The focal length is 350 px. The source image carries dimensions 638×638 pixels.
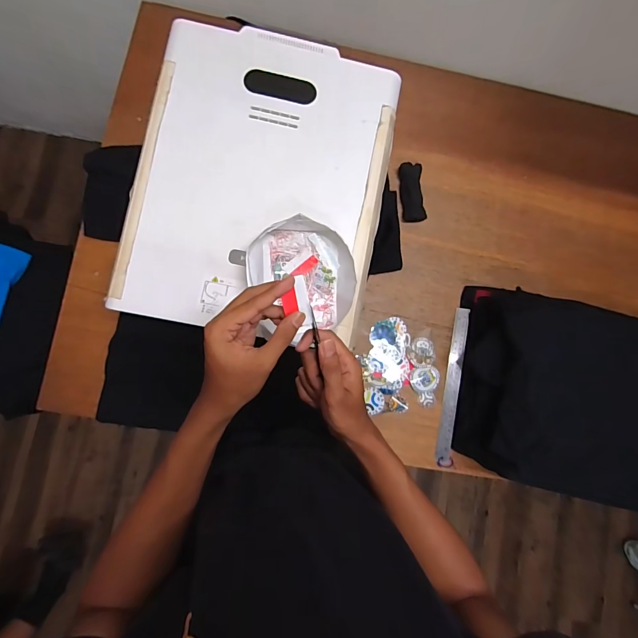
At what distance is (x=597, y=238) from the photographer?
2.639ft

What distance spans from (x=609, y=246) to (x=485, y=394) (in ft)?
1.584

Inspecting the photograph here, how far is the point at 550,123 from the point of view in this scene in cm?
83.0

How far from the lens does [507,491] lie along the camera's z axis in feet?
5.134

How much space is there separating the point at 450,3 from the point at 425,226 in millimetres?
591

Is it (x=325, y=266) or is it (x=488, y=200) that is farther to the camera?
(x=488, y=200)

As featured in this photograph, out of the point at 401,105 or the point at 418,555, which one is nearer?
the point at 418,555

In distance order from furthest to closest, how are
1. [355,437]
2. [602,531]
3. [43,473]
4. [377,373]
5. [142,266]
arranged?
1. [602,531]
2. [43,473]
3. [377,373]
4. [142,266]
5. [355,437]

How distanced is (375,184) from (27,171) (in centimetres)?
165.7

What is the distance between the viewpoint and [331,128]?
0.600m

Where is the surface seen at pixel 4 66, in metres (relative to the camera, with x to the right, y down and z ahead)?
(-1.248, -1.001, 1.398)

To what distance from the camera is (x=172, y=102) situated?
0.581 metres

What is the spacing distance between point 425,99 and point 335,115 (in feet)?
1.126

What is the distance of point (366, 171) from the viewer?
23.55 inches

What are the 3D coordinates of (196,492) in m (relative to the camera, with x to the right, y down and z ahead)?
(-0.127, 0.181, 0.368)

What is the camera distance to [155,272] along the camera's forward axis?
1.857 feet

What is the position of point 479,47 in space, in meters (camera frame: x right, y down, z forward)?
(0.403, -0.681, 0.886)

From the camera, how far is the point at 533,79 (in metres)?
0.855

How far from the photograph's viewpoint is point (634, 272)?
0.836 meters

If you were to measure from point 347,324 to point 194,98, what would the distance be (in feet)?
1.483

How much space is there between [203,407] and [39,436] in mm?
1491

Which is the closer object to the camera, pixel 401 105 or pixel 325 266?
pixel 325 266

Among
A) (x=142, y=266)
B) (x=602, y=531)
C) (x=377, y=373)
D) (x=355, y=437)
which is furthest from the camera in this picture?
(x=602, y=531)
